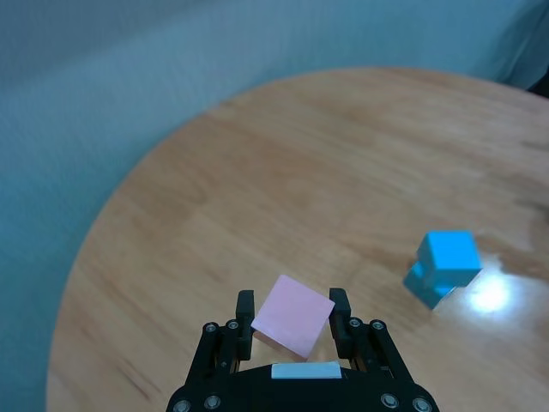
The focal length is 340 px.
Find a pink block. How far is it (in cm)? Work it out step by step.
Location: (292, 317)
Opposite edges: (264, 302), (321, 331)
Span in pixels = √((321 − 264)² + (331 − 302)²) = 64 px
Real span ≈ 2.9 cm
Distance = focal length × real span ÷ span in pixels = 340 × 2.9 ÷ 64 = 15.4 cm
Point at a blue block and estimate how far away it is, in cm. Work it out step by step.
Location: (447, 252)
Opposite edges: (449, 231), (449, 286)
Span in pixels = 286 − 231 = 55 px
Real span ≈ 3.9 cm
Distance = focal length × real span ÷ span in pixels = 340 × 3.9 ÷ 55 = 24.1 cm
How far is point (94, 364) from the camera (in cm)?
26.7
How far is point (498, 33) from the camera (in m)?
0.904
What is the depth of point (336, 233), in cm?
31.6
